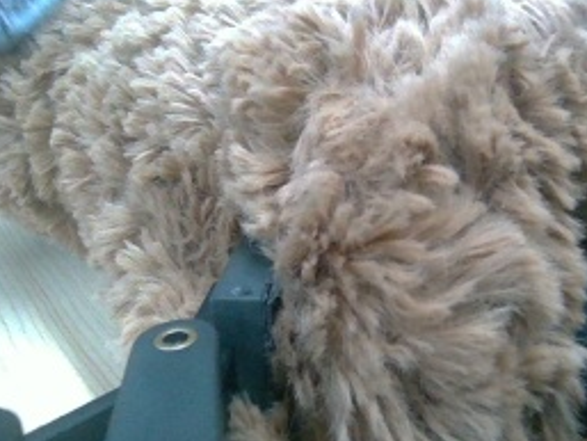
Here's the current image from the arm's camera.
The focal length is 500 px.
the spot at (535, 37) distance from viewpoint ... 7.2 cm.
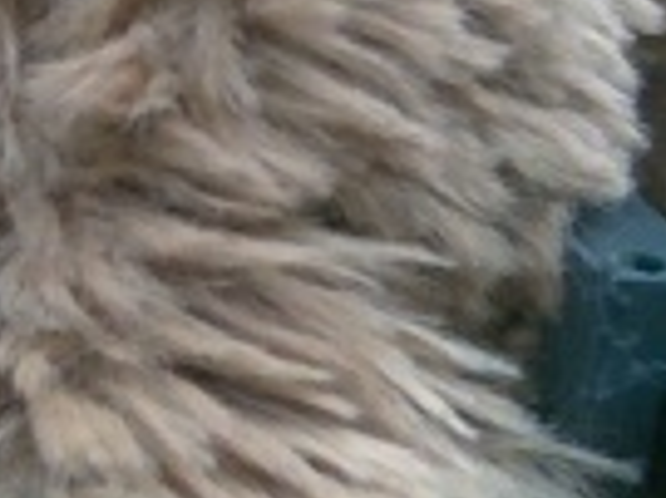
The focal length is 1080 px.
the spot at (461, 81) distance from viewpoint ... 8.2 cm.
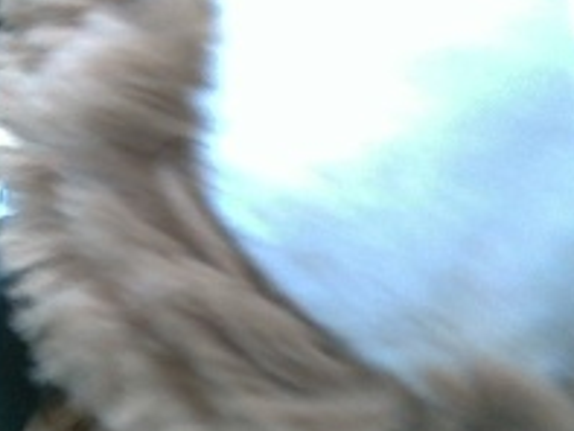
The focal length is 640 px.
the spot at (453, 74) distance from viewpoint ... 7.5 cm.
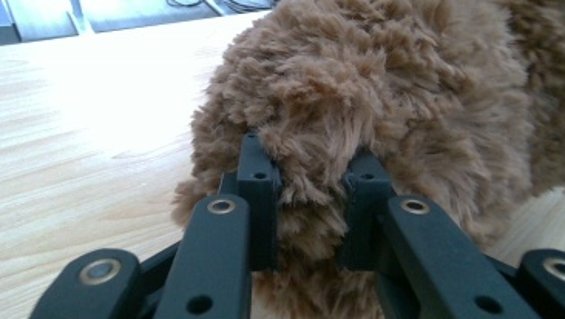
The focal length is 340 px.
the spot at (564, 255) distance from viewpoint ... 6.3 cm.
